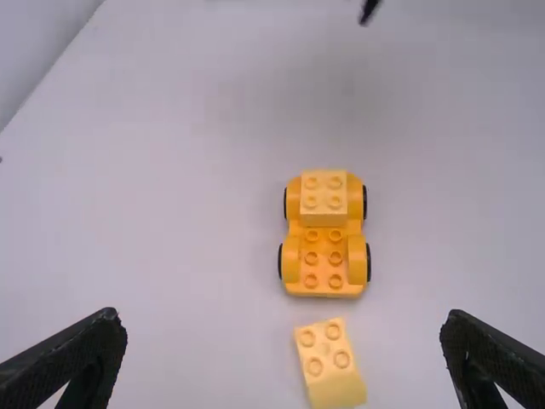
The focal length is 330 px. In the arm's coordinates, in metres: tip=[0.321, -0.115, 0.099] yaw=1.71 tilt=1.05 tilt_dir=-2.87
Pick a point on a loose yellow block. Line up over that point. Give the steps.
Loose yellow block: at (330, 362)
Where the gripper would land: (325, 376)
Error right in the image ≈ 0.004 m
Error up in the image ≈ 0.008 m
Image right, in the arm's axes = (cos(yaw), sin(yaw)) = (cos(1.71), sin(1.71)) = (-0.139, 0.990)
Image up, in the arm's axes = (-sin(yaw), cos(yaw)) = (-0.990, -0.139)
Move = error right × image right + error up × image up = 0.004 × (-0.139, 0.990) + 0.008 × (-0.990, -0.139) = (-0.008, 0.003) m
Target = tip + move = (0.321, -0.115) + (-0.008, 0.003) = (0.313, -0.112) m
Distance to move = √((-0.008)² + 0.003²) = 0.009 m
Lined up before the move (within 0.02 m)? 0.009 < 0.02, so yes
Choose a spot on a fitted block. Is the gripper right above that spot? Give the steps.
Fitted block: at (324, 198)
Where the gripper would land: (325, 376)
Error right in the image ≈ 0.010 m
Error up in the image ≈ 0.108 m
Image right, in the arm's axes = (cos(yaw), sin(yaw)) = (cos(1.71), sin(1.71)) = (-0.139, 0.990)
Image up, in the arm's axes = (-sin(yaw), cos(yaw)) = (-0.990, -0.139)
Move = error right × image right + error up × image up = 0.010 × (-0.139, 0.990) + 0.108 × (-0.990, -0.139) = (-0.108, -0.005) m
Target = tip + move = (0.321, -0.115) + (-0.108, -0.005) = (0.213, -0.120) m
Distance to move = √((-0.108)² + (-0.005)²) = 0.108 m
Lined up (within 0.02 m)? 0.108 ≥ 0.02, so no
